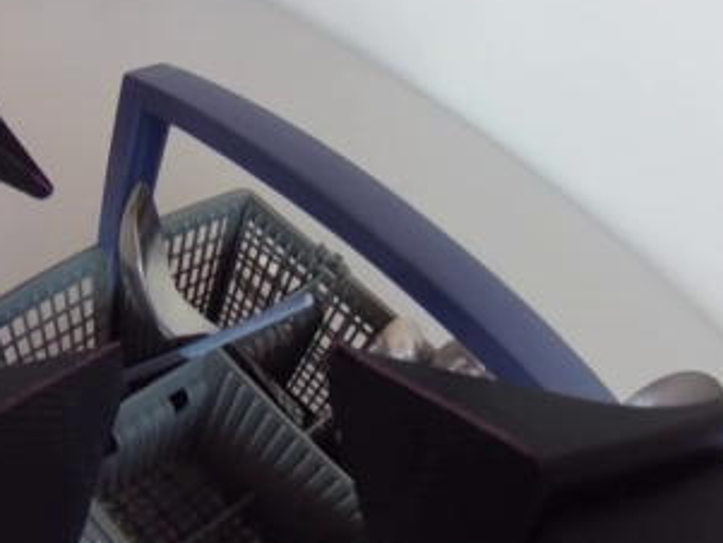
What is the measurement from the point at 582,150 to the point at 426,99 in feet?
0.687

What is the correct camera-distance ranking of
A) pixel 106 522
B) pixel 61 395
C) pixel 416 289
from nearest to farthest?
pixel 61 395
pixel 416 289
pixel 106 522

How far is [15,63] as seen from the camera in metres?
0.451

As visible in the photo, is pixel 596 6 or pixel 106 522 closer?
pixel 106 522

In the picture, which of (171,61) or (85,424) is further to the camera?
(171,61)

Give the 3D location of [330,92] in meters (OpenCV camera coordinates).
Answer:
(-0.032, -0.205, 0.605)

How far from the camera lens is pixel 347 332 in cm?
25.3

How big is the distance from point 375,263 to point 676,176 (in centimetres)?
57.6

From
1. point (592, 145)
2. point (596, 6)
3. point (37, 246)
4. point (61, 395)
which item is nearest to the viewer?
point (61, 395)

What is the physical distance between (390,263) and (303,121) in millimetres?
452

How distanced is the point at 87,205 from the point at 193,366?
234mm

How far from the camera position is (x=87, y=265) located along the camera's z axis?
0.675ft

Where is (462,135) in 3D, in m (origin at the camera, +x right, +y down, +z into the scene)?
(0.126, -0.159, 0.640)

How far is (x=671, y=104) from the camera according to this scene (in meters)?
0.522

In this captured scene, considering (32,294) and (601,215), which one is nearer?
(32,294)

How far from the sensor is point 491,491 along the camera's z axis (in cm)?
6.1

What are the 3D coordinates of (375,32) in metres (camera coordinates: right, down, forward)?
(0.030, -0.317, 0.686)

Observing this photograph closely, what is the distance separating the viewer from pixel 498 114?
0.650 metres

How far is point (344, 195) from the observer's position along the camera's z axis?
126 millimetres

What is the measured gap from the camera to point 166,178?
41.9cm

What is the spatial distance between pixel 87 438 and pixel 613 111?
0.625 m

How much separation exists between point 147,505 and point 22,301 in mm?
122

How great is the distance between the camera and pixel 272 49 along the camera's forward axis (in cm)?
63.4
